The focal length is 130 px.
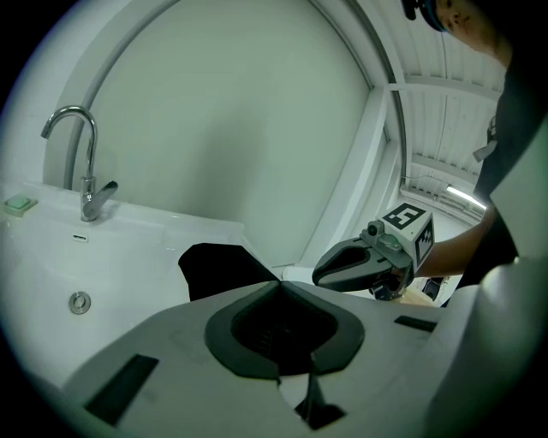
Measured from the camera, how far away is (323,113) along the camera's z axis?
0.667 metres

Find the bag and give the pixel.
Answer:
[217,269]

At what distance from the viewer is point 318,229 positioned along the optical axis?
1.098 meters

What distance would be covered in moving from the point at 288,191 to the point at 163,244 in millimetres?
655

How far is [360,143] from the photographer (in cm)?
91.3

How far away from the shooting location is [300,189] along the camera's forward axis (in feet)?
2.669

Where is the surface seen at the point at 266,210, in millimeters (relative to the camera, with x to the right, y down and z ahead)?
(-46, -43, 730)

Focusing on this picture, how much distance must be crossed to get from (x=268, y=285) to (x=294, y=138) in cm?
74.0

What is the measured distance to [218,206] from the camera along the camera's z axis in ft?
1.835

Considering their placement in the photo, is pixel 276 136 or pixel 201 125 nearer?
pixel 201 125

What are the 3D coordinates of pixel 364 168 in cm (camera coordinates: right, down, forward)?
(74.0, -41.8, 90.8)

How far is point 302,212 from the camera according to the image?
3.029ft

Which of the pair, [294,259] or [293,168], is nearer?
[293,168]

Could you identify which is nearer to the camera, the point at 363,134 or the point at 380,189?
the point at 363,134

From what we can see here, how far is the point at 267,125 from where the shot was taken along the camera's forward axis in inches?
20.72

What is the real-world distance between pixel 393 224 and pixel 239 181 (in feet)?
1.851

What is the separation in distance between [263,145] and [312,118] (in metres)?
0.386

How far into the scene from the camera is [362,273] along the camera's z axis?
0.137 meters
